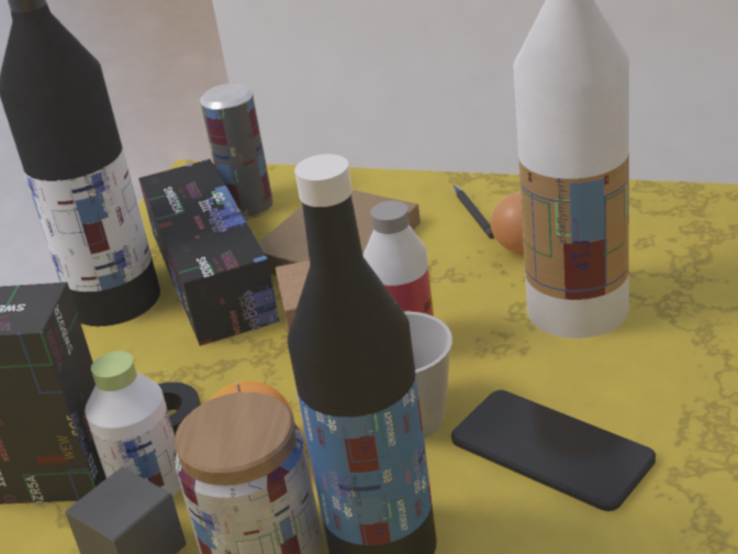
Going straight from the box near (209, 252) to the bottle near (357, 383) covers 0.385 metres.
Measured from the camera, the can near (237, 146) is 1.168 metres away.
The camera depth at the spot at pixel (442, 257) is 1.112 metres.
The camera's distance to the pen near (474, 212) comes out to 1.157 metres.
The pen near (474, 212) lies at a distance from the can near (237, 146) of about 0.247 metres.
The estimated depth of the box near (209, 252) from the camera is 1.038 metres.
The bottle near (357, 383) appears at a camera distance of 0.687 metres.
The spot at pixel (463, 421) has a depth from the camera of 0.900 metres.
